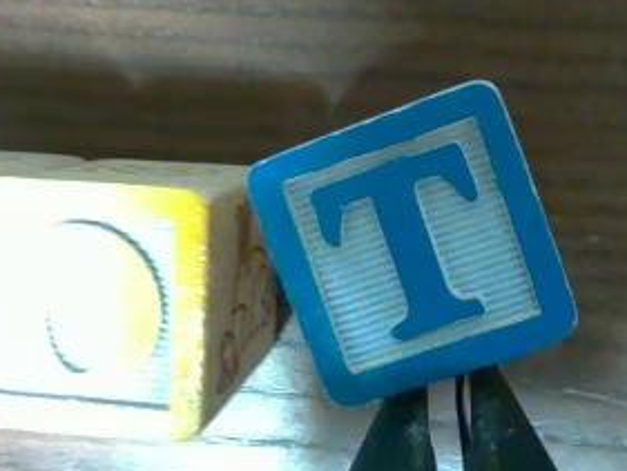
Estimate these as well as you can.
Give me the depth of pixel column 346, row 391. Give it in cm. 8.3
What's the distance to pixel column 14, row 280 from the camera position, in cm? 9.0
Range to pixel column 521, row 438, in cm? 7.4
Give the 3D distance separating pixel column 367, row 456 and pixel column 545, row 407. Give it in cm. 4.6
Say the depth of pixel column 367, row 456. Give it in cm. 7.5
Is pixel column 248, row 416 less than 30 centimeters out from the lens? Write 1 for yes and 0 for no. 1
